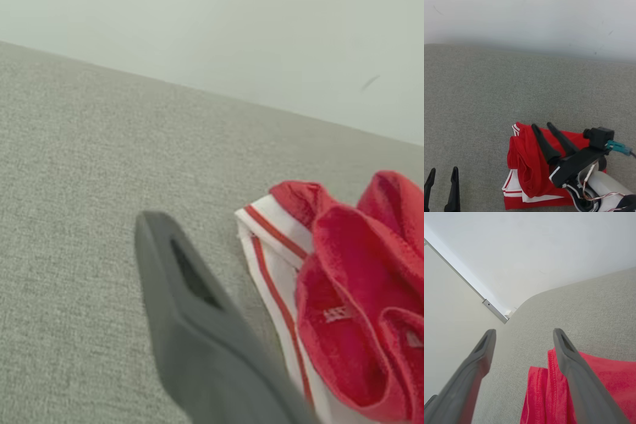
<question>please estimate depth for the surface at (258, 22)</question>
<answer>619 mm</answer>
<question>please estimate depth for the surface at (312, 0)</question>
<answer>619 mm</answer>
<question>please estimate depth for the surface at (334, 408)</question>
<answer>223 mm</answer>
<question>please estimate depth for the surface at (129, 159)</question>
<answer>313 mm</answer>
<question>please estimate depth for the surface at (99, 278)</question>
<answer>232 mm</answer>
